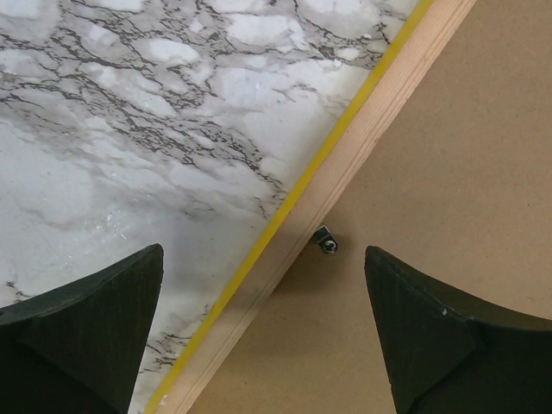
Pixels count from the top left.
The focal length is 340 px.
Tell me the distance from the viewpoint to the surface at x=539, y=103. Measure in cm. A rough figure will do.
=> Its depth is about 16 cm.
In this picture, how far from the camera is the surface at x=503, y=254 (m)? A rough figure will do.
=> Somewhere near 0.18 m.
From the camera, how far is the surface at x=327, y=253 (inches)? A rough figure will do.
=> It's about 7 in away.
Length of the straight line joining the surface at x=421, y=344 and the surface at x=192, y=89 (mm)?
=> ~132 mm
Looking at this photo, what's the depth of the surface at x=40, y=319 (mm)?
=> Looks like 72 mm.
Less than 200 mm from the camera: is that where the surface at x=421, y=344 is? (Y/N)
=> Y
